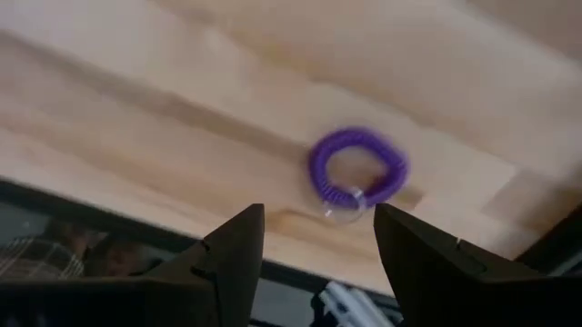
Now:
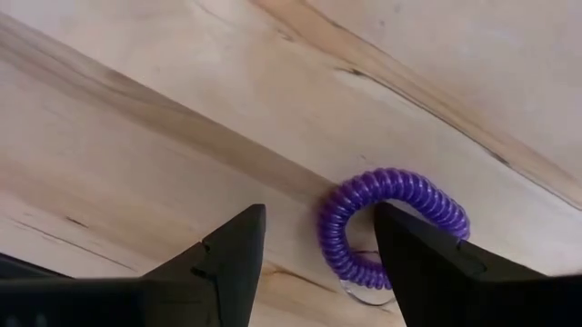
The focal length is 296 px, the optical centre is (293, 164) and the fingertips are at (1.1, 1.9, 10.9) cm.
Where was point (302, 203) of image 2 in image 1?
[294, 160]
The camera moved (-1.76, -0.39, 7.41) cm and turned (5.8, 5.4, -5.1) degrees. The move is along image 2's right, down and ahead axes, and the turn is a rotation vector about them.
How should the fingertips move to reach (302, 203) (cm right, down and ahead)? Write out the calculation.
Same point in image 1: (294, 160)
Lens distortion: small
With the camera's turn undone = (294, 160) rotated by (-5.8, -5.4, 5.1) degrees = (265, 189)
Disparity in x = 265 − 302 = -37 px
Pixels from centre = 265 − 293 = -28 px
Depth = (focal length × move right − pixels from centre × move ahead) ÷ disparity = (296 × (-1.76) − (-28) × 7.41) ÷ (-37) = (-520.96 − (-207.48)) ÷ (-37) = -313.48 ÷ (-37) = 8.5 cm
Right of the camera = (x − centre x) × depth ÷ focal length = (302 − 293) × 8.5 ÷ 296 = 0.3 cm
Down from the camera = (y − centre y) × depth ÷ focal length = (203 − 164) × 8.5 ÷ 296 = 1.1 cm
From the fingertips = (right, down, depth) − fingertips = (0.3, 1.1, 8.5) − (1.1, 1.9, 10.9) = (-0.8, -0.8, -2.4) cm
Would the fingertips close on that exact spot? maybe
